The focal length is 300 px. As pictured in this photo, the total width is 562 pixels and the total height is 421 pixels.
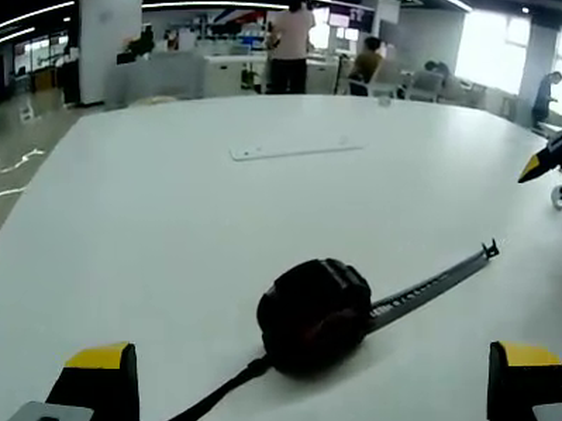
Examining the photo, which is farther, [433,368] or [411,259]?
[411,259]

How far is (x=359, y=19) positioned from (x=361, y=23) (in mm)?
61

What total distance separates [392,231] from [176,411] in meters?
0.34

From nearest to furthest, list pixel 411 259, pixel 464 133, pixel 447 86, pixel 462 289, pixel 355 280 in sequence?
pixel 355 280
pixel 462 289
pixel 411 259
pixel 464 133
pixel 447 86

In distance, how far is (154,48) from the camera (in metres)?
2.98

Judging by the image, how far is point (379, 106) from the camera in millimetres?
1138

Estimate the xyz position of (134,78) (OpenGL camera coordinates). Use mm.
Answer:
(-611, 517, -1024)

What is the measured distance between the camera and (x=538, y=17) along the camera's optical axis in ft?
8.85

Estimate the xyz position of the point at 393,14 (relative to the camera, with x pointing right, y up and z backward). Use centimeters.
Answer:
(237.8, 445.4, -535.9)

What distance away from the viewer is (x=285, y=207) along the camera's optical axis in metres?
0.43

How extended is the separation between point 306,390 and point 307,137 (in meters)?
0.59

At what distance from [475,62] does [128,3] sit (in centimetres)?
647.3

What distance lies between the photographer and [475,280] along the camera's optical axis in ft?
0.99

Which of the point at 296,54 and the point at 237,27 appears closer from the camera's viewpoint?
the point at 296,54

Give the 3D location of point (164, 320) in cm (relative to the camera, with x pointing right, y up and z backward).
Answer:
(-11.3, -10.2, -25.6)

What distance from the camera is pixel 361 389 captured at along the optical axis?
20.3 cm

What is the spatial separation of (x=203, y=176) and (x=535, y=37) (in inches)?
218.12

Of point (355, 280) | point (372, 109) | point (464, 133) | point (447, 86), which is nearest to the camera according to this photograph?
point (355, 280)

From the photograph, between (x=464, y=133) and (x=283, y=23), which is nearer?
(x=464, y=133)

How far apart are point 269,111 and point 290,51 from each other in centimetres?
220.8

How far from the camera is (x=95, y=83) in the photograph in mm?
4194

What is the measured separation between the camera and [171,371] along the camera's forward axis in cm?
21.2

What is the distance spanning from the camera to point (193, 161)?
21.94 inches
